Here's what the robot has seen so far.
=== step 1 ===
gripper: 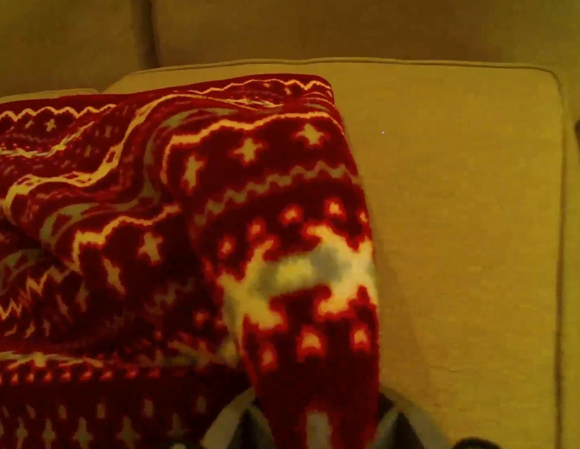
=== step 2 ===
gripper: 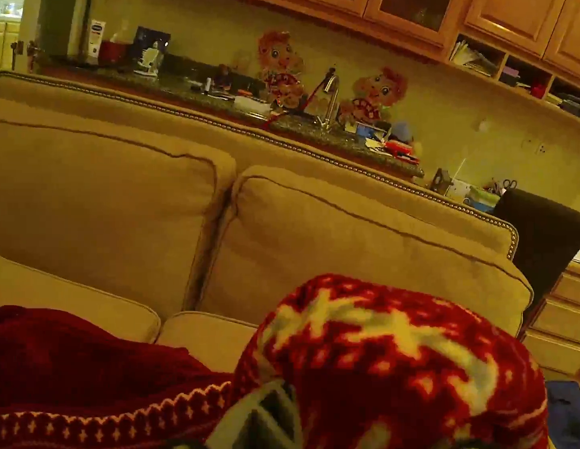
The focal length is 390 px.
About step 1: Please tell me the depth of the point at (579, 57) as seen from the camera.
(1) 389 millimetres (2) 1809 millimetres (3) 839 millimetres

1

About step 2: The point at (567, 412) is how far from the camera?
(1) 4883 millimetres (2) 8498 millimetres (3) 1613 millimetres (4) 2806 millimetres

3

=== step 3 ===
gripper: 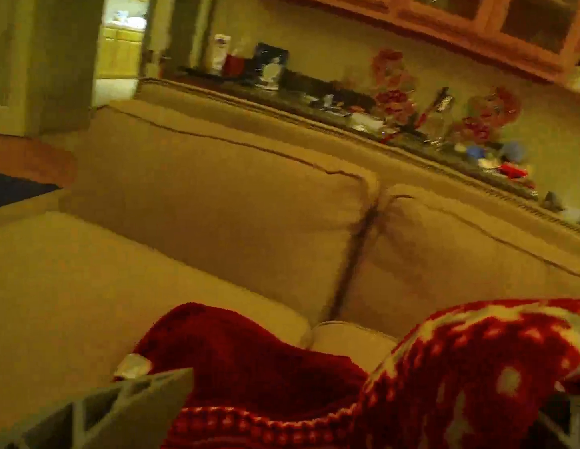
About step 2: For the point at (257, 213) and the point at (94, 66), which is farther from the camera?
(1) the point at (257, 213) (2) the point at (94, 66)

2

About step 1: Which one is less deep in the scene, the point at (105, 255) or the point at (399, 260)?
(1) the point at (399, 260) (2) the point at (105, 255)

2

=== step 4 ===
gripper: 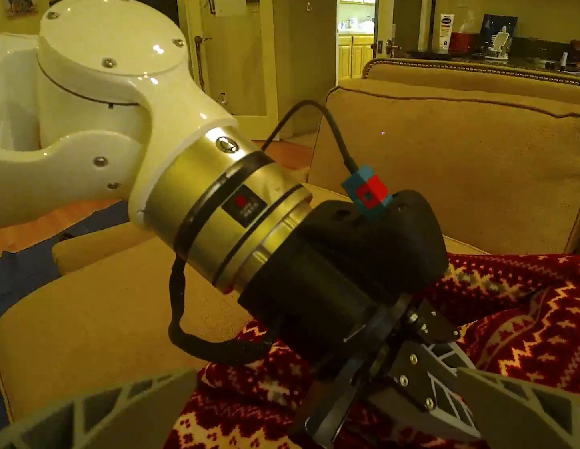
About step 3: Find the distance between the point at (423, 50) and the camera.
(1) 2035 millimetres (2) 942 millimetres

1

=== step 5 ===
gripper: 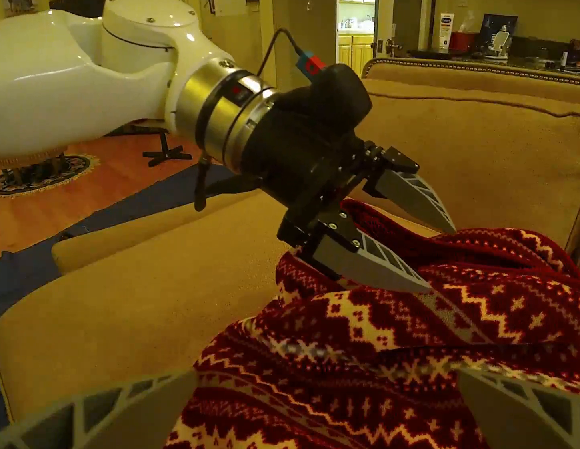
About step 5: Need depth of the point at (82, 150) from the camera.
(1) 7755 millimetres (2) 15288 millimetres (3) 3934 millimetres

3

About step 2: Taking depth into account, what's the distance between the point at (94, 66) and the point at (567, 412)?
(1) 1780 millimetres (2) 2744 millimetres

2

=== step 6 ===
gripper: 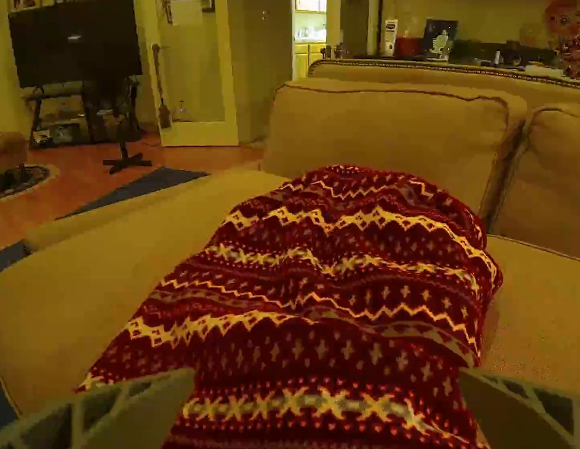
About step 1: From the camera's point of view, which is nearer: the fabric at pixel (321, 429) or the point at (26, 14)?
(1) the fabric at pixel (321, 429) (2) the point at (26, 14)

1

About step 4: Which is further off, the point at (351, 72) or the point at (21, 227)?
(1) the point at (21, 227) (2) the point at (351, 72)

2

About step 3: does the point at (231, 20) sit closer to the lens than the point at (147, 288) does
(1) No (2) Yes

1

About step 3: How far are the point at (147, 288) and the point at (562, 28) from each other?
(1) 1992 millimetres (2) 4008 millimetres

1

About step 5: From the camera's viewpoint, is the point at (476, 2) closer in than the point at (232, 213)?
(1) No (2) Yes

1

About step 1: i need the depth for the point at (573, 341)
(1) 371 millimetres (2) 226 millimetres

2

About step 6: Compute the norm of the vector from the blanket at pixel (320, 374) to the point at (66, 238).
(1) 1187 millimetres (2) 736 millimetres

2

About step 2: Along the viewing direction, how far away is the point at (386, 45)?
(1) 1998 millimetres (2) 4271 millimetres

1

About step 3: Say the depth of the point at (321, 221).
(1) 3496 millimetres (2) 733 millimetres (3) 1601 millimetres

2

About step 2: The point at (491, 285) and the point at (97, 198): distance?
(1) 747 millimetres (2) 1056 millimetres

1

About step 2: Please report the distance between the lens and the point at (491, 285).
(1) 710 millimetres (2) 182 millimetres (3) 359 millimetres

1

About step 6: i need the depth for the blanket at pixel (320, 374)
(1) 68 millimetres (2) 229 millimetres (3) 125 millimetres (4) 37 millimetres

2

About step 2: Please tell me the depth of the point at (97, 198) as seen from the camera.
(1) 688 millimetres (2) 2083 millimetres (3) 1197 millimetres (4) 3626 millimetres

1

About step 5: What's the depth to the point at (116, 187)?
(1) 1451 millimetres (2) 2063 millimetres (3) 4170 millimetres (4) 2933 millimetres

4

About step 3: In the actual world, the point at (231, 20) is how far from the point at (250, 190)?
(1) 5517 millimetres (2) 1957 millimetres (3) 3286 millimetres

2

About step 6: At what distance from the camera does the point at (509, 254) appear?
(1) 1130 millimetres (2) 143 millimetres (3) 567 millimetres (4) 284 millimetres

3

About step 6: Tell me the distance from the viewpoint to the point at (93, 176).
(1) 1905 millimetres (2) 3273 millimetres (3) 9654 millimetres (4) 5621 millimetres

2

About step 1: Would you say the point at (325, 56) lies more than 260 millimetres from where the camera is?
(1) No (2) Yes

2

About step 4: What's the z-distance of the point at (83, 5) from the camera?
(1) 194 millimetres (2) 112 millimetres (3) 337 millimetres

1

